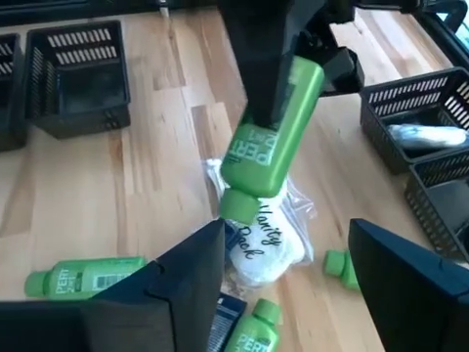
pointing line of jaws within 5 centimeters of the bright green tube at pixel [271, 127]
Yes
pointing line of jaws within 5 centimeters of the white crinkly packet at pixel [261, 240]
No
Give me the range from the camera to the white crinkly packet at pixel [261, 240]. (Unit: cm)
29.2 centimeters
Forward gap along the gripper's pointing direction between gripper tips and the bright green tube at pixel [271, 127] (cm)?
7.1 centimeters
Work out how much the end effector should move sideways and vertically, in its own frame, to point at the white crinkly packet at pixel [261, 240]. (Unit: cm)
Left: 1.2 centimeters, down: 10.1 centimeters
